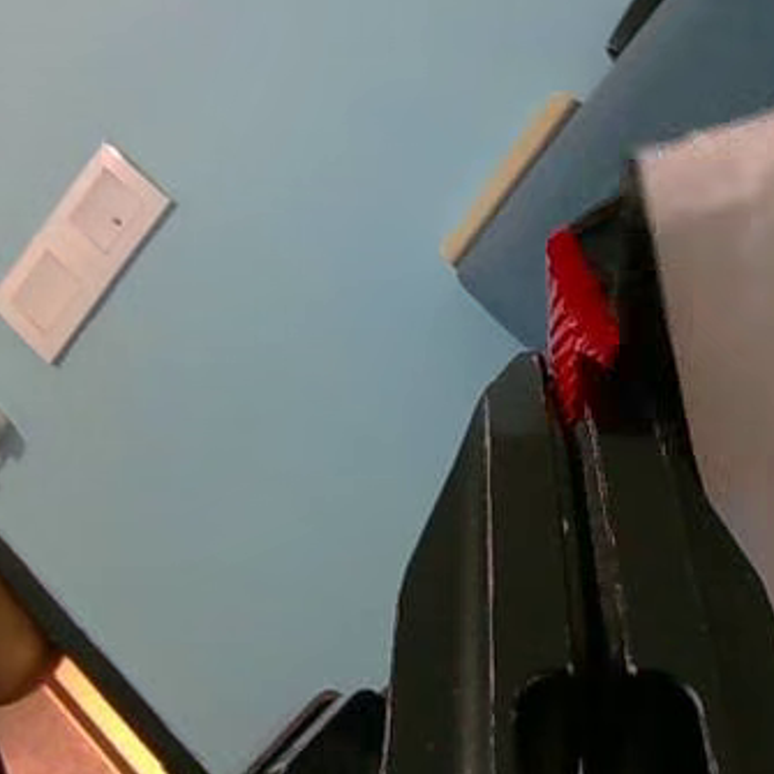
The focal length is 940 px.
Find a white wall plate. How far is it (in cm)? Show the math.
Position in the image: (82, 255)
Opposite edges: (18, 336), (138, 172)
Apparent size = sqrt((138 - 18)^2 + (336 - 172)^2) = 203 px
True size ≈ 17.3 cm
Distance from the camera = focal length * true size / apparent size = 940 * 17.3 / 203 = 80.1 cm
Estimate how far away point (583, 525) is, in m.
0.076
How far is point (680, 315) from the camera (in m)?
0.093
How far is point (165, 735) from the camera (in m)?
0.709
